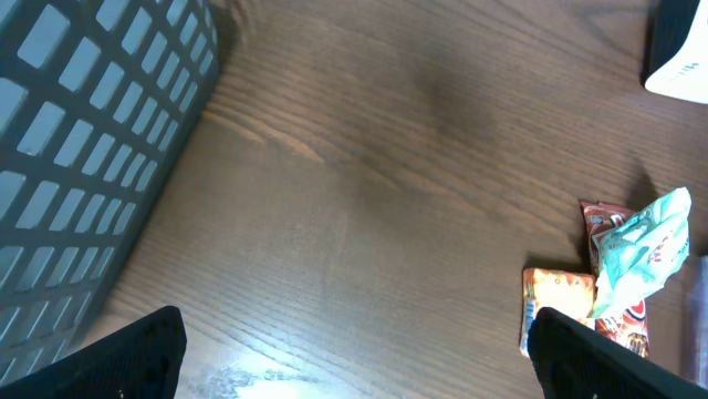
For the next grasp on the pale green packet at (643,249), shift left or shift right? right
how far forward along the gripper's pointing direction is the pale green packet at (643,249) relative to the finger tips 17.1 cm
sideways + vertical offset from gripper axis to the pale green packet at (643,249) right: 23.3 cm / down: 9.1 cm
